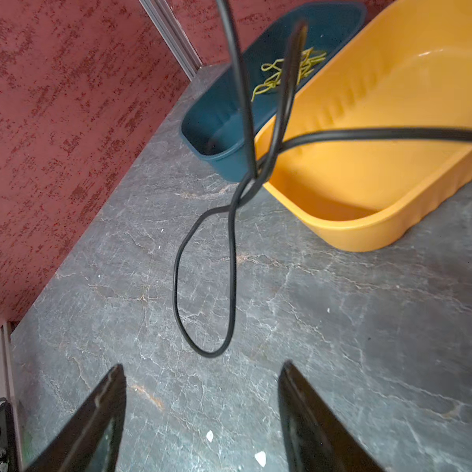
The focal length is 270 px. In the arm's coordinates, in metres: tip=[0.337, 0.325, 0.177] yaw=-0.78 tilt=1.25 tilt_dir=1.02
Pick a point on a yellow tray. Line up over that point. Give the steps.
Yellow tray: at (377, 233)
Where the gripper would land: (323, 426)
Gap right in the picture: about 0.084 m
Gap up in the picture: about 0.103 m
Picture right, in the arm's axes = (cos(yaw), sin(yaw)) = (cos(-0.78), sin(-0.78)) = (0.711, -0.703)
Picture up, in the arm's axes = (-sin(yaw), cos(yaw)) = (0.703, 0.711)
Move = gap right * picture right + gap up * picture up = 0.084 * (0.711, -0.703) + 0.103 * (0.703, 0.711) = (0.132, 0.014) m
Goal = tip + move = (0.337, 0.325) + (0.132, 0.014) = (0.469, 0.339) m
Length of the move = sqrt(0.132^2 + 0.014^2) = 0.133 m
Lined up already (within 0.02 m)? 0.133 >= 0.02, so no
